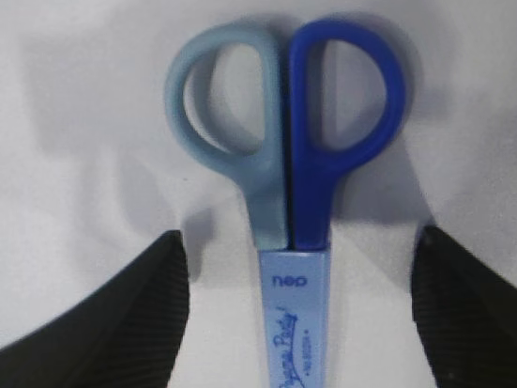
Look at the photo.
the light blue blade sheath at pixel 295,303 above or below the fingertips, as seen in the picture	below
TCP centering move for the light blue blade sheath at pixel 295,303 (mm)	1 left / 13 down
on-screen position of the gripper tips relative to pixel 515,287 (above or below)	above
